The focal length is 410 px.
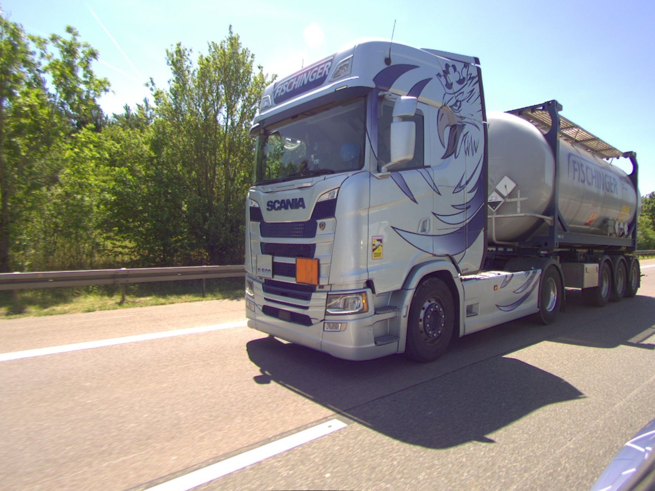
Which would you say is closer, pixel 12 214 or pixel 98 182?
pixel 12 214

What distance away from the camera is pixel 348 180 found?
4829mm

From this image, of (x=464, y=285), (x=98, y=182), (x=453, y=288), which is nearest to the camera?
(x=453, y=288)

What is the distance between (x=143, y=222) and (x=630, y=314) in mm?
13234

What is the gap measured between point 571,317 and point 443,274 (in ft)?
12.5

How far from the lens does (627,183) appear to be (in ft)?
35.1

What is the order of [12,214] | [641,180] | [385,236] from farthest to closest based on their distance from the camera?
[641,180] → [12,214] → [385,236]

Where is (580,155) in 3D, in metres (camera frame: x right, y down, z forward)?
(5.15, -1.77, 8.46)

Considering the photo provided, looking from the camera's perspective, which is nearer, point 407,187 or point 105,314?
point 407,187

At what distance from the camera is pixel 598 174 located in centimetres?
901

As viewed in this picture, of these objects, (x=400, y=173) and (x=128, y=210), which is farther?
(x=128, y=210)

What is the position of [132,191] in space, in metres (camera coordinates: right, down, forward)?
(-6.04, -1.62, 12.37)

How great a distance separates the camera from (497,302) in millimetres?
6055

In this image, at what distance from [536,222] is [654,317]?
293 centimetres

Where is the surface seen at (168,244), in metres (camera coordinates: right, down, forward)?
(-5.52, -0.02, 13.95)

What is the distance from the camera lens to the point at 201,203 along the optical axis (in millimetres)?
13343

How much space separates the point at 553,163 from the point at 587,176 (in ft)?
5.45

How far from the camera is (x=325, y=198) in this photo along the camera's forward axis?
5.13 metres

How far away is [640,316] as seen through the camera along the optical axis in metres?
8.21

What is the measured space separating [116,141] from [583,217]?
534 inches

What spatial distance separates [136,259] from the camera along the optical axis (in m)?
12.8

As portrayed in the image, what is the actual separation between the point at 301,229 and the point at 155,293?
609 centimetres

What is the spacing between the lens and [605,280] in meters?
9.51
